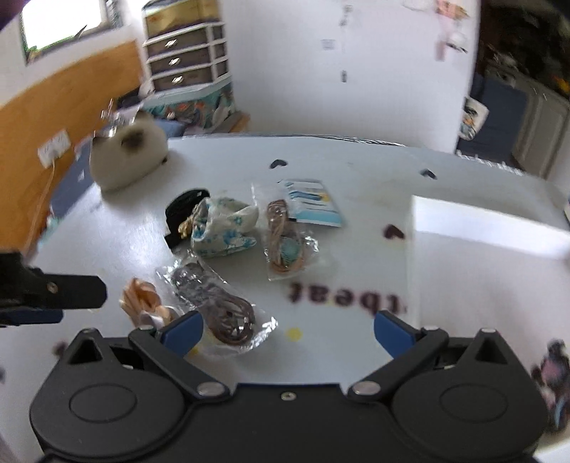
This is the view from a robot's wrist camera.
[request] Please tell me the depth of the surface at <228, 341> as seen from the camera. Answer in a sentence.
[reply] The camera's distance to the surface at <228, 341> comes out to 21.5 cm.
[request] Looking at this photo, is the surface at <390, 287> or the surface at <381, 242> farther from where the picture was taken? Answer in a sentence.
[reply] Of the two, the surface at <390, 287> and the surface at <381, 242>, the farther is the surface at <381, 242>.
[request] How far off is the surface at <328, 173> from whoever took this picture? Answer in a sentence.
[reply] Looking through the camera, the surface at <328, 173> is about 40.0 cm away.
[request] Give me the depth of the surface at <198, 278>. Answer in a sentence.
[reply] Along the camera's viewing axis, the surface at <198, 278> is 26.2 cm out.
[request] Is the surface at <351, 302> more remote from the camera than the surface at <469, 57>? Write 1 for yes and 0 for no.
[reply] 0
